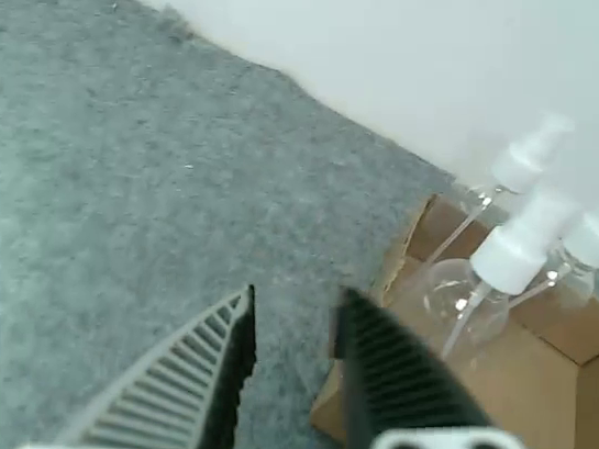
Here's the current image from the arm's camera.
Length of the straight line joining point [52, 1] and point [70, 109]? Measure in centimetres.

11.3 centimetres

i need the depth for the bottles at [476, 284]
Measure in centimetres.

21.1 centimetres

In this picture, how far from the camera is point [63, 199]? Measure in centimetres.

28.3 centimetres

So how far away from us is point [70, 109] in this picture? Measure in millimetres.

322 millimetres

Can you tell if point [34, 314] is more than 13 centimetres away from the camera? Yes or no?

Yes

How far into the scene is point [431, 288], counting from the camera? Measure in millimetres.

231 millimetres

